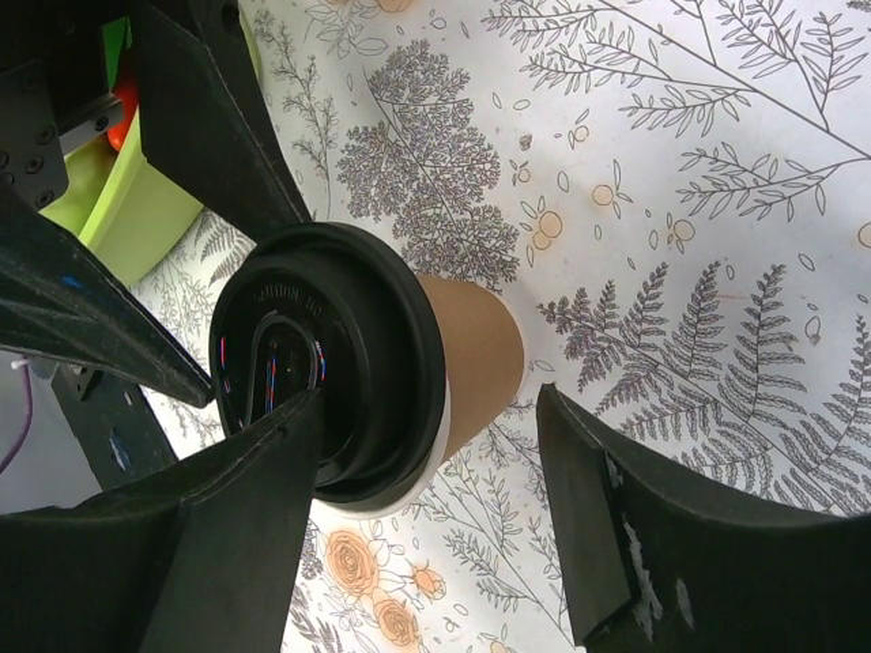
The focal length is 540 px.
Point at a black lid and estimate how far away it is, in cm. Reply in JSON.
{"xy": [324, 309], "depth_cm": 14.7}
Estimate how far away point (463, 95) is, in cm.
24.1
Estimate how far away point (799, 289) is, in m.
0.18
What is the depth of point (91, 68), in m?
0.16
